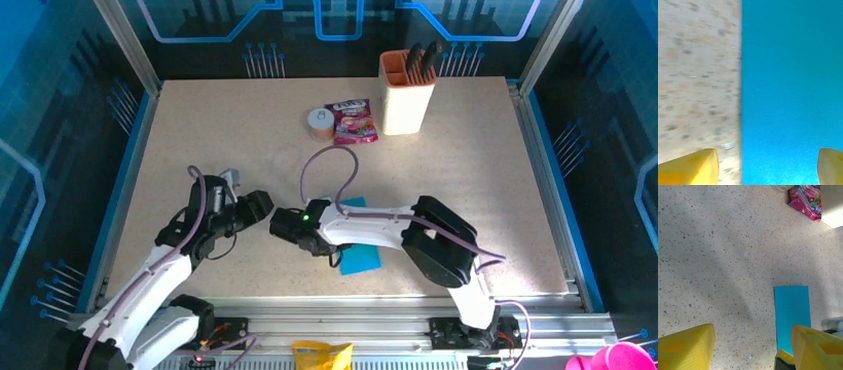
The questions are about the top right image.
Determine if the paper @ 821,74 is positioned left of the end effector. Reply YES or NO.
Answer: NO
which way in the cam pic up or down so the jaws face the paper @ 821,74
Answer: up
